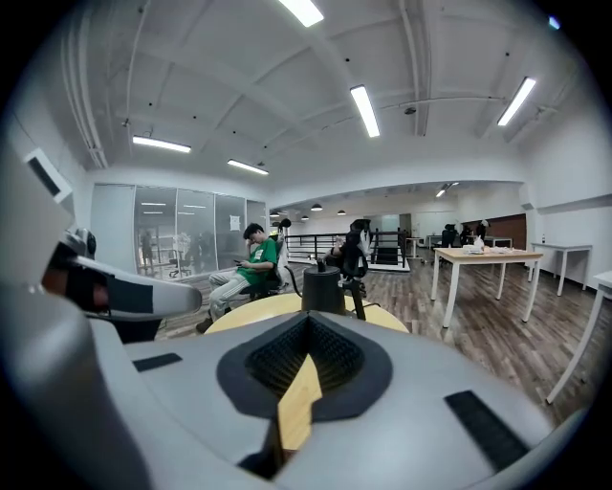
lens-to-surface at (306, 198) distance - 5.10 m
the surface at (290, 288) to the surface at (405, 157) straight line - 4.47 m
range to the surface at (290, 288) - 2.92 m
closer to viewer the surface at (201, 257) vs the surface at (315, 217) - The surface at (201, 257)
farther one between the surface at (308, 121) and the surface at (187, 254) - The surface at (187, 254)
sensor-to-surface at (405, 157) distance - 3.16 m
spatial distance the surface at (306, 198) to the surface at (187, 254) - 4.35 m
